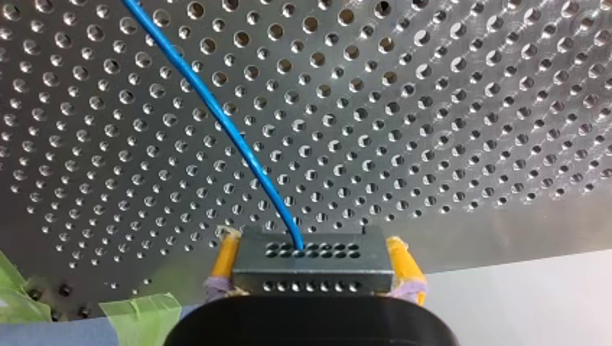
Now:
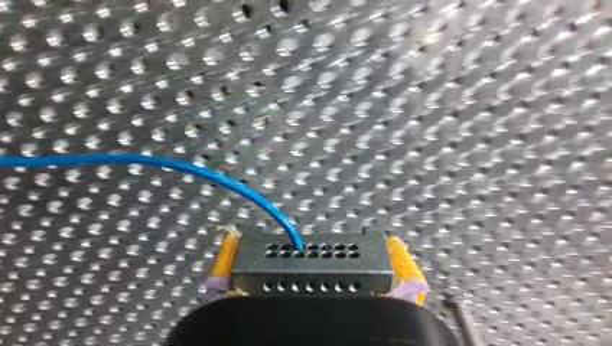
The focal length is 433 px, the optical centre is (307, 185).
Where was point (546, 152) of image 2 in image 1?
out of view
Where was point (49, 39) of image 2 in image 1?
out of view
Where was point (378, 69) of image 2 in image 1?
out of view
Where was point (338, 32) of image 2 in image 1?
out of view
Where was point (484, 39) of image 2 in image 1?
out of view
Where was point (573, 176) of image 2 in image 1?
out of view
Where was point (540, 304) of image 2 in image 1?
out of view
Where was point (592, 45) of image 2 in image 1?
out of view
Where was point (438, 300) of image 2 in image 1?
out of view
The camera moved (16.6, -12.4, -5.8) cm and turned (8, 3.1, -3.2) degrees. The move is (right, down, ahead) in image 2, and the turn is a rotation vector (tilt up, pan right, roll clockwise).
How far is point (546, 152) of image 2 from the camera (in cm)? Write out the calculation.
Match in image 1: out of view, so can't triangulate
Depth by eye ~ 26.5 cm
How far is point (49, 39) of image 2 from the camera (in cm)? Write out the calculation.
Match in image 1: out of view, so can't triangulate
Depth by eye ~ 23.2 cm
